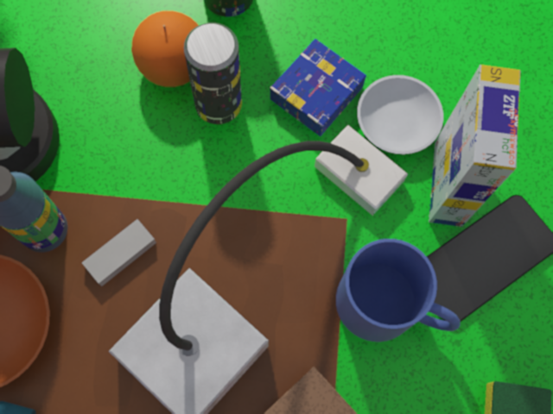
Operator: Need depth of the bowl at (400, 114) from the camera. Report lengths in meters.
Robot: 0.840m.
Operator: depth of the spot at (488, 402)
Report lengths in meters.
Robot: 0.737m.
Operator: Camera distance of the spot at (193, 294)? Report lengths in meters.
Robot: 0.727m.
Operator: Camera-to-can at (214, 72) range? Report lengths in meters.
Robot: 0.714m.
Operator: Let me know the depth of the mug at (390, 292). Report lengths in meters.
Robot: 0.777m.
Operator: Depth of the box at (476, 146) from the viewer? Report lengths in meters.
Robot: 0.638m.
